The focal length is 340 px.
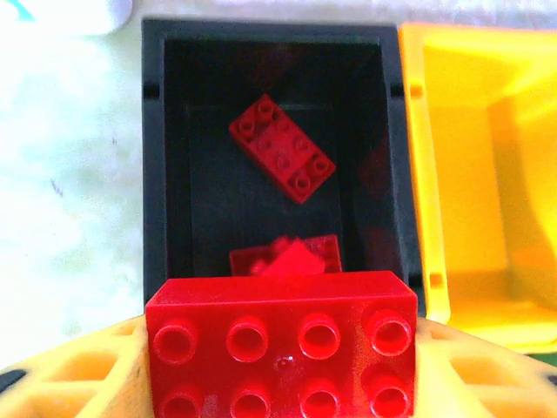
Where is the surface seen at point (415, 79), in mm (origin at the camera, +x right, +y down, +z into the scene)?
(66, -62, 163)

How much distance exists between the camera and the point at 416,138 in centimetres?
16.0

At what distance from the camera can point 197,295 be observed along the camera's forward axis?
0.078m

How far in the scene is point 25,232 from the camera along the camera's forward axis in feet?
0.669

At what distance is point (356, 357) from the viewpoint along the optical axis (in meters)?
0.075

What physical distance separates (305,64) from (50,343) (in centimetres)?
21.6

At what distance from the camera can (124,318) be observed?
20.7cm

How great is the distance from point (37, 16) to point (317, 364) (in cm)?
23.9

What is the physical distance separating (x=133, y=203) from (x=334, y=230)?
130mm

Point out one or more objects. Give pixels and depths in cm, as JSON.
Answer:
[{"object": "black bin", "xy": [156, 175], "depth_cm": 14.2}, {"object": "red two-by-four brick", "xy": [278, 335], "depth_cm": 7.4}]

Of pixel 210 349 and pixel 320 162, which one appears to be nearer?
pixel 210 349

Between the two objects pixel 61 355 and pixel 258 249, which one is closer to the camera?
pixel 61 355

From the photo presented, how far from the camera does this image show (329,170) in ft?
0.696

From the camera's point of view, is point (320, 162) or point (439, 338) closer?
point (439, 338)

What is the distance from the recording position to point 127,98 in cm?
22.1

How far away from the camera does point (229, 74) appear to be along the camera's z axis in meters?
0.182

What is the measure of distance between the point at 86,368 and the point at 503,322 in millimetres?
217

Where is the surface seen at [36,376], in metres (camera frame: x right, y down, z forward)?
(-0.043, 0.030, 0.061)
